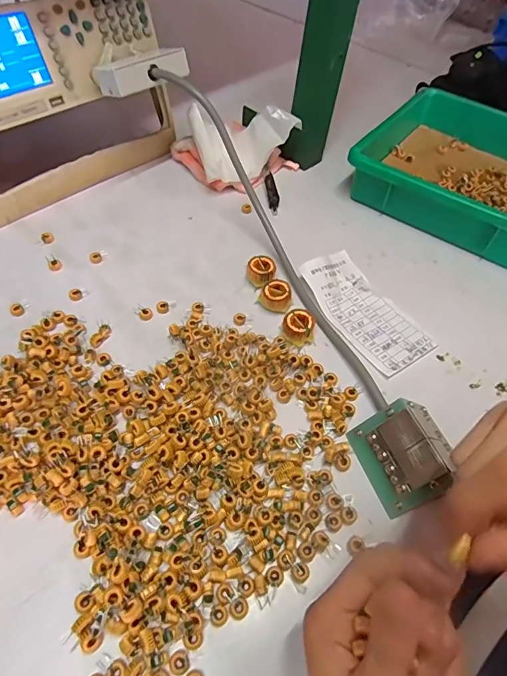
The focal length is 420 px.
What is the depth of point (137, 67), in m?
0.410
